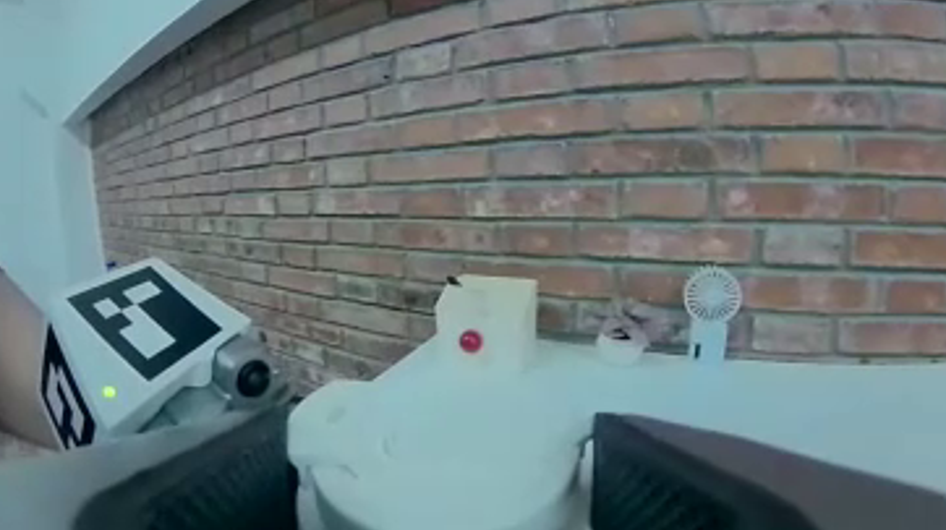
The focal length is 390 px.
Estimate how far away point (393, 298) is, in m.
0.718
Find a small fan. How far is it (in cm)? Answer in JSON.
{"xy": [712, 298], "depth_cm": 42.4}
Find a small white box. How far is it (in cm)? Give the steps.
Location: (487, 311)
Endpoints: (437, 320), (533, 326)
Span in pixels = √((533 - 437)² + (326 - 320)²) = 96 px
Physical span ≈ 12.6 cm
Distance from the camera = focal length × physical span / span in pixels = 390 × 12.6 / 96 = 51.2 cm
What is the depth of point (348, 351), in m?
0.800
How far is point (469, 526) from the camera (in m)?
0.070
